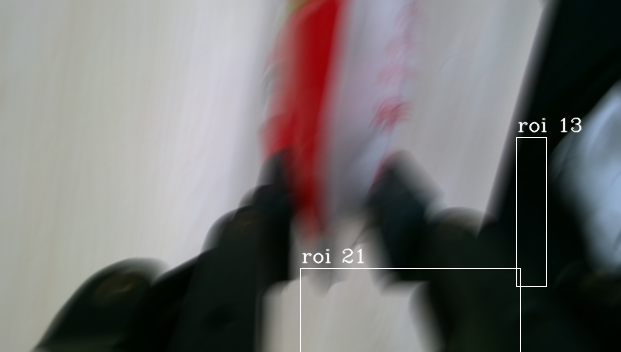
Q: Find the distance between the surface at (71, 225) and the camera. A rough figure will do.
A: 0.33 m
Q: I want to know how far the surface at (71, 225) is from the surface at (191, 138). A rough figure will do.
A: 0.16 m
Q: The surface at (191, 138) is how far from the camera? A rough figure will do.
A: 0.30 m
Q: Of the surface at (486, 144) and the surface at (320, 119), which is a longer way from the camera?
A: The surface at (486, 144)
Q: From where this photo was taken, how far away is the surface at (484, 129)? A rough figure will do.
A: 0.27 m
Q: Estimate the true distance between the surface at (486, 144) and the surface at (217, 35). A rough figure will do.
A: 0.26 m
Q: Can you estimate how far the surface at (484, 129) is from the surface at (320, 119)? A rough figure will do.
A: 0.24 m
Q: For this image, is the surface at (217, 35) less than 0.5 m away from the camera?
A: Yep
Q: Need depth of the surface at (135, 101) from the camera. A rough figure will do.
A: 0.31 m
